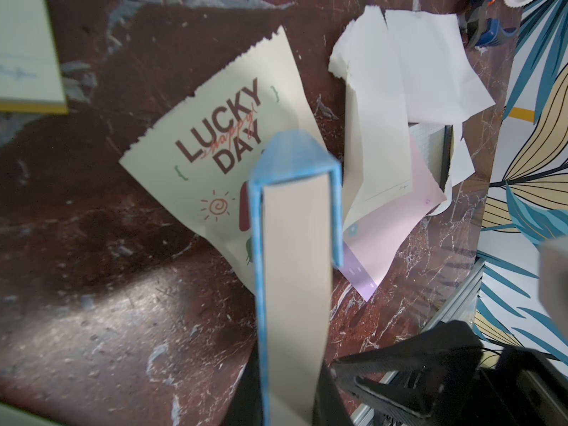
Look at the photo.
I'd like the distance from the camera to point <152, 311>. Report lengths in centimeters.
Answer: 11.7 centimeters.
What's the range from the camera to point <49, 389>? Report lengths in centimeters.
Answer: 9.8 centimeters.
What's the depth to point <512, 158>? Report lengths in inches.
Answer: 17.7 inches.
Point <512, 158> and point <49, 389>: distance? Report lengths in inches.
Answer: 25.9 inches.
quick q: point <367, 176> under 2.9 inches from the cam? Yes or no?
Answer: No.
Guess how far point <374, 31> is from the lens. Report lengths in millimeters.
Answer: 153 millimeters.
